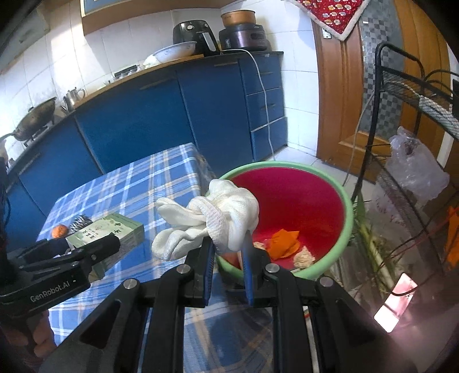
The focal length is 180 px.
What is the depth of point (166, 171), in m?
0.369
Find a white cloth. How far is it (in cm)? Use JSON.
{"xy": [223, 215], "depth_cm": 11.0}
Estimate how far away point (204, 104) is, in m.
0.795
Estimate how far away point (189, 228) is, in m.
0.107
